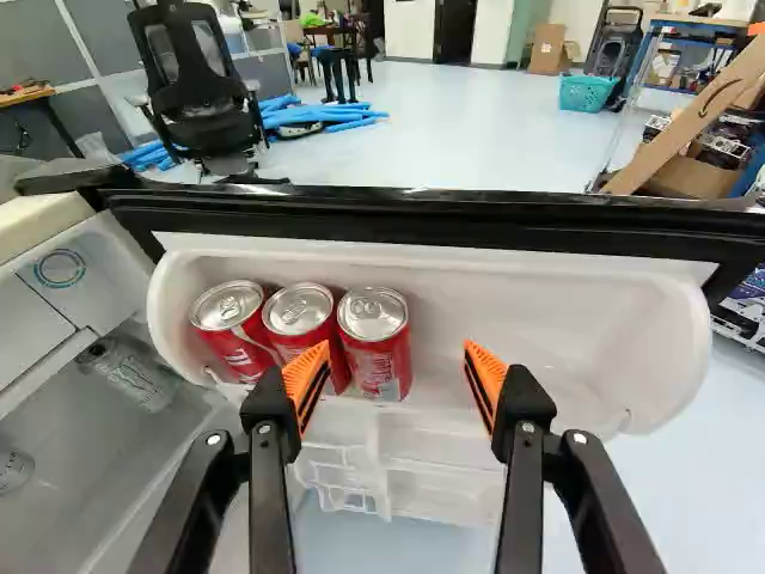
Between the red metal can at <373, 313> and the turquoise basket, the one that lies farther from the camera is the turquoise basket.
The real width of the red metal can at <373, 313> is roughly 0.05 metres.
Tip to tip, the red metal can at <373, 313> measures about 0.10 metres.
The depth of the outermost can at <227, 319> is 0.21 metres.
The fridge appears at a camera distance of 0.20 metres.
